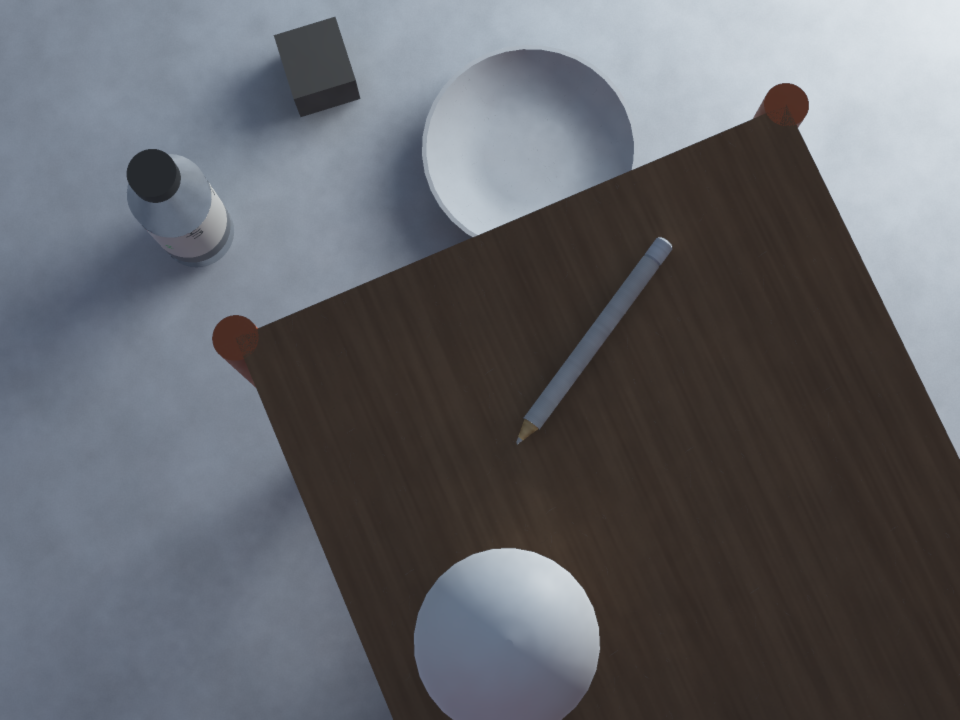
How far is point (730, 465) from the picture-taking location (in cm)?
56.4

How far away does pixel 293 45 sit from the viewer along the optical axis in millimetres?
990

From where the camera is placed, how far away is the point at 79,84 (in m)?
1.026

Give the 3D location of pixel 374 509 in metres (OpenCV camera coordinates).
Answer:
(-0.041, 0.058, 0.562)

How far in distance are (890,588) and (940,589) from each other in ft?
0.063

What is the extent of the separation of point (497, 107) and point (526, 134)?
0.028 meters

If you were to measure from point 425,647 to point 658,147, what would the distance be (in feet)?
1.931

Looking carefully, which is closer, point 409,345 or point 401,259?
point 409,345

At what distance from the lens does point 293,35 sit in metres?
0.992

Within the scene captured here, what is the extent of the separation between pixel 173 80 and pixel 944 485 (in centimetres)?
65.9

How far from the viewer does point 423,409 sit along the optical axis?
56.8 centimetres

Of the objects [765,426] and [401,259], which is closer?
[765,426]

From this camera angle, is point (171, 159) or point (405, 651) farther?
point (171, 159)

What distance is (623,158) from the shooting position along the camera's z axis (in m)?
0.994

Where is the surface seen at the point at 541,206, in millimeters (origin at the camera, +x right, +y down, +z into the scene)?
(43, -107, 1007)

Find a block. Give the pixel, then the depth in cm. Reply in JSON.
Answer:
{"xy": [317, 66], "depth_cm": 98.8}

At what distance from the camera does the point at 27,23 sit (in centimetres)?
103.3

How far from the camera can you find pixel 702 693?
1.806 feet

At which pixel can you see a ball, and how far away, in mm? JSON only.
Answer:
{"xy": [506, 638], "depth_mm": 488}
